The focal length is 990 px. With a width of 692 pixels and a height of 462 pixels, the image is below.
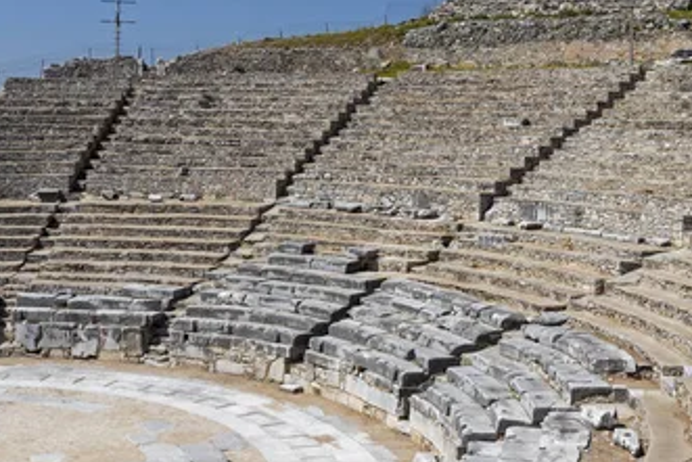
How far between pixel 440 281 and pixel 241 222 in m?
5.43

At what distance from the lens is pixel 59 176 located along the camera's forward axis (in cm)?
2182

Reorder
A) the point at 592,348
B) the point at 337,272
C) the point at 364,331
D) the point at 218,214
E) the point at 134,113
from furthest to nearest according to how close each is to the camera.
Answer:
the point at 134,113
the point at 218,214
the point at 337,272
the point at 364,331
the point at 592,348

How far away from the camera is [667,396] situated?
1010 cm

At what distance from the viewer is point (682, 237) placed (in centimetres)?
1491

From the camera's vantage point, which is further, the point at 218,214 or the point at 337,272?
the point at 218,214

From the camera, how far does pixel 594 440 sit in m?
9.33

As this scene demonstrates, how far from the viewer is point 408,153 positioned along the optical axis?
21.2 metres

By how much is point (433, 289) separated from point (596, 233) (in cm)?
309

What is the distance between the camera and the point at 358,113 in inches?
937

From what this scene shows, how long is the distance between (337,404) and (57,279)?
6917 millimetres

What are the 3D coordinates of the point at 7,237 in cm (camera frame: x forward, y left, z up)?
(1951, 645, -11)

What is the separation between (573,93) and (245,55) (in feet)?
41.2

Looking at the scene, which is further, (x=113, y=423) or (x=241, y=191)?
(x=241, y=191)

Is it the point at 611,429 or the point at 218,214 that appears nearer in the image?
the point at 611,429

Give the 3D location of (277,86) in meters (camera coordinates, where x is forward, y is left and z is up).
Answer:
(25.66, 1.76, 3.71)

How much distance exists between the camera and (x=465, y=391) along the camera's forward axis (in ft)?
38.4

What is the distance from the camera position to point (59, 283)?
58.6 feet

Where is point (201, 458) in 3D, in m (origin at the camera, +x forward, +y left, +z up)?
(11.22, 1.59, -2.53)

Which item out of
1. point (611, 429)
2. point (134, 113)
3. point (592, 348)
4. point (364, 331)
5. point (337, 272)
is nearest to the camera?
point (611, 429)

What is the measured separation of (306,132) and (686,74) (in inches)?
338

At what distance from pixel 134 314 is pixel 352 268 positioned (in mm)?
3612

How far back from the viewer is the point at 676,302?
1238 centimetres
